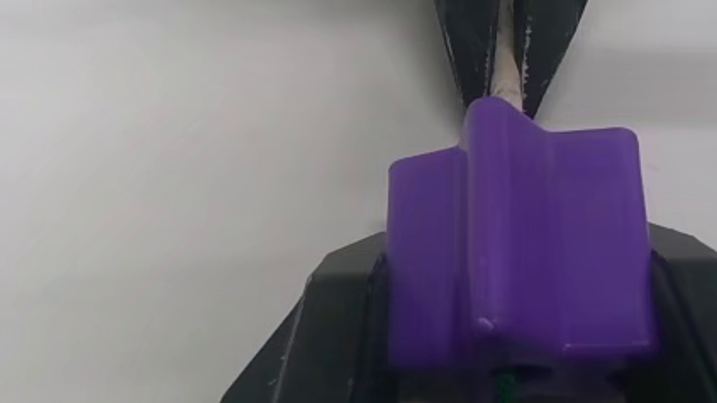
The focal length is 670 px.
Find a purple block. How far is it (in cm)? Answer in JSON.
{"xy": [516, 239], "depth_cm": 7.1}
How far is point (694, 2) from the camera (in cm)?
13.4
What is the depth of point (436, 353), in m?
0.071
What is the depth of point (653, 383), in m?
0.072
